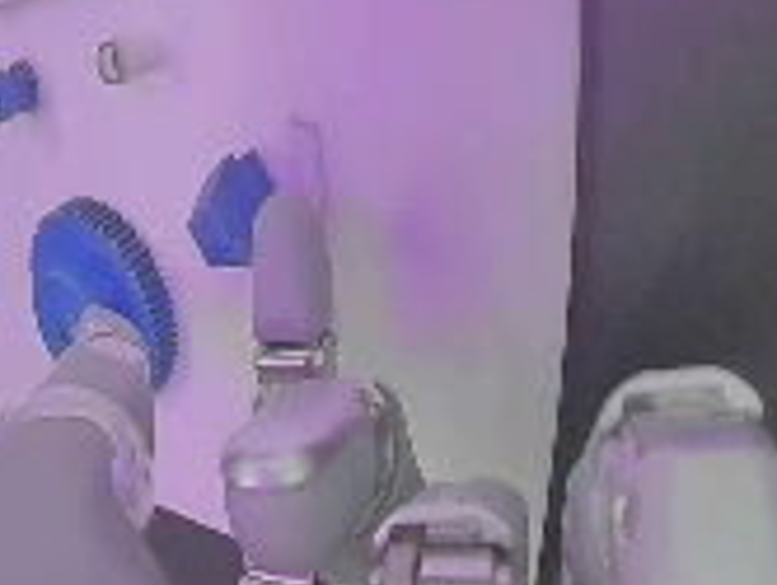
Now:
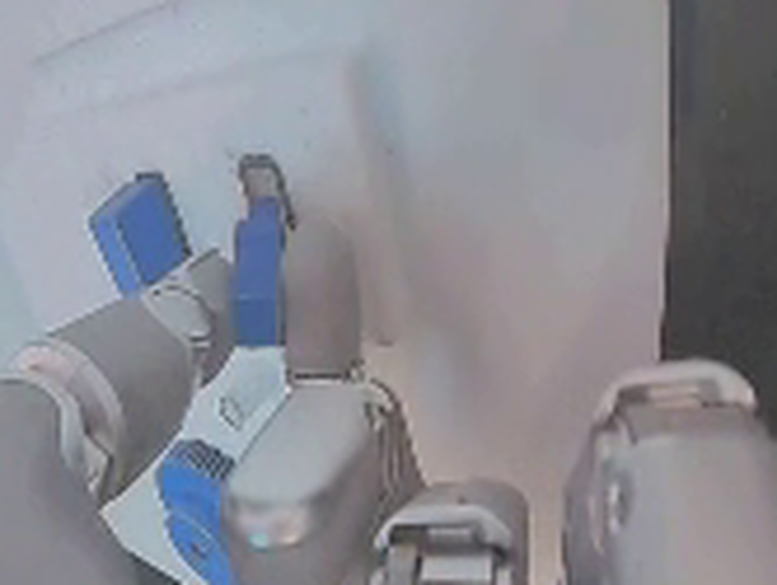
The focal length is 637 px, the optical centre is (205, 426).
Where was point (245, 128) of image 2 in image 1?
out of view
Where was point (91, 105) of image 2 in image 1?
out of view
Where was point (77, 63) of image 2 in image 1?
out of view
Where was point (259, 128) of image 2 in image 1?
out of view
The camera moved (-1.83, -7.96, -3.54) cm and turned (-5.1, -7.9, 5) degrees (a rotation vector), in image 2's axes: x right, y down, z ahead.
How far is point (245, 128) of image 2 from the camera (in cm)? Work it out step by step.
In image 1: out of view, so can't triangulate
Estimated depth ≈ 12.7 cm
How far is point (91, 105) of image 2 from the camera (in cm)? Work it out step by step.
In image 1: out of view, so can't triangulate
Estimated depth ≈ 16.1 cm
